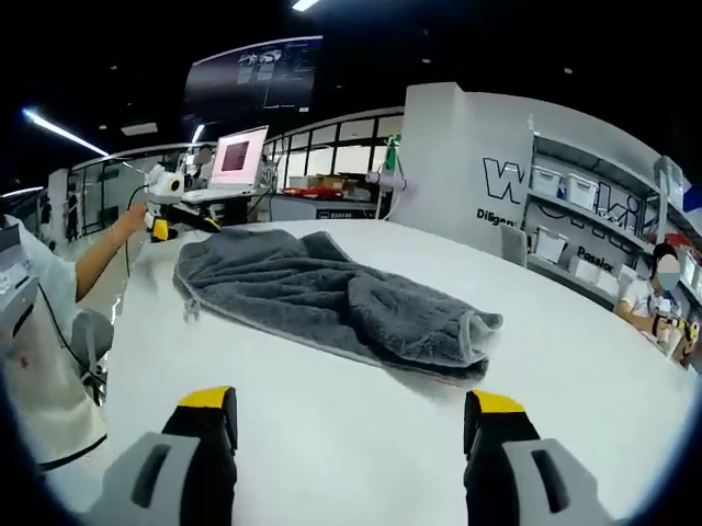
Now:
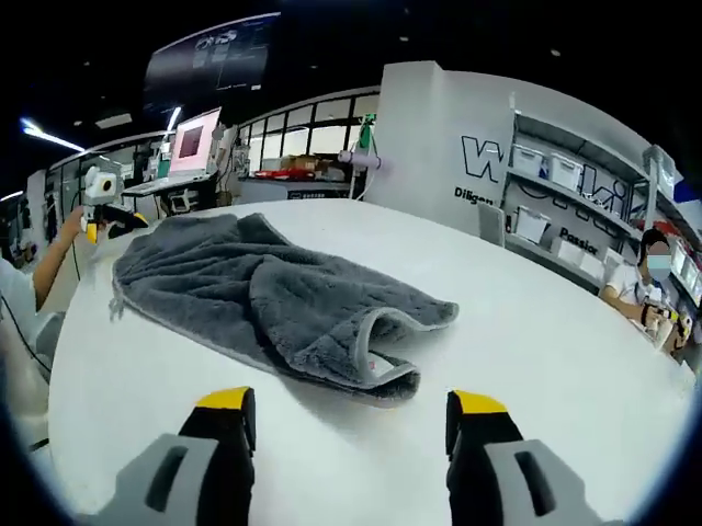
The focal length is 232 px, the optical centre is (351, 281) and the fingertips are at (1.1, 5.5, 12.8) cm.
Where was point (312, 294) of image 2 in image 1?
[396, 304]
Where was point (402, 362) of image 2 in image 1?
[478, 351]
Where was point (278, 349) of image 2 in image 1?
[386, 345]
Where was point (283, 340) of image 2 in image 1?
[394, 337]
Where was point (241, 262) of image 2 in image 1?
[321, 275]
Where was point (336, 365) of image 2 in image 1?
[447, 350]
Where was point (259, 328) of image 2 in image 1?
[361, 330]
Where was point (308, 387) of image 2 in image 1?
[409, 374]
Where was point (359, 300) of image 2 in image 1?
[429, 311]
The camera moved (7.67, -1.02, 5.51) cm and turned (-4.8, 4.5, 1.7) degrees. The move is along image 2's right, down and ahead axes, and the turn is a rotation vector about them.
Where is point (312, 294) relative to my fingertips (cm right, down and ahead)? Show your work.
Same point in image 1: (396, 304)
Lens distortion: small
Without the rotation = (396, 304) rotated by (4.8, -4.5, -1.7) degrees = (378, 283)
Parallax in x = 378 - 312 = 66 px
Pixels from centre = 378 - 351 = 27 px
Depth = (focal length * move right - pixels from centre * move ahead) / parallax = (232 * 7.67 - 27 * 5.51) / 66 = (1779.44 - 148.77) / 66 = 1630.67 / 66 = 24.7 cm
Right of the camera: about -4.3 cm
Down from the camera: about 1.3 cm
From the fingertips = (right, down, depth) - fingertips = (-4.3, 1.3, 24.7) - (1.1, 5.5, 12.8) = (-5.4, -4.2, 11.9) cm
Between the fingers? no
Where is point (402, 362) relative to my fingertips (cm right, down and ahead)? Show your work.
Same point in image 1: (478, 351)
Lens distortion: too large to triangulate
Depth by eye: about 17.1 cm
Right of the camera: about 4.0 cm
Down from the camera: about 6.3 cm
From the fingertips = (right, down, depth) - fingertips = (4.0, 6.3, 17.1) - (1.1, 5.5, 12.8) = (2.9, 0.8, 4.3) cm
Between the fingers? no
